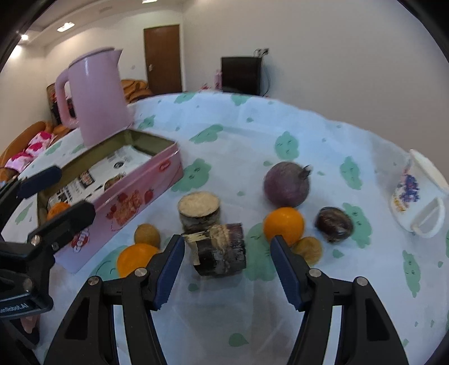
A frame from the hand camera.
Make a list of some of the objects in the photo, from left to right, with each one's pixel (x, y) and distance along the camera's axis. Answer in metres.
1. pink box: [121, 202]; 0.150 m
2. brown leather sofa: [134, 90]; 2.687 m
3. orange tangerine: [135, 256]; 0.107 m
4. small brown longan: [147, 233]; 0.133 m
5. black television: [240, 75]; 1.539 m
6. orange tangerine: [288, 222]; 0.135 m
7. small brown longan: [310, 248]; 0.122 m
8. dark brown chestnut: [335, 225]; 0.135 m

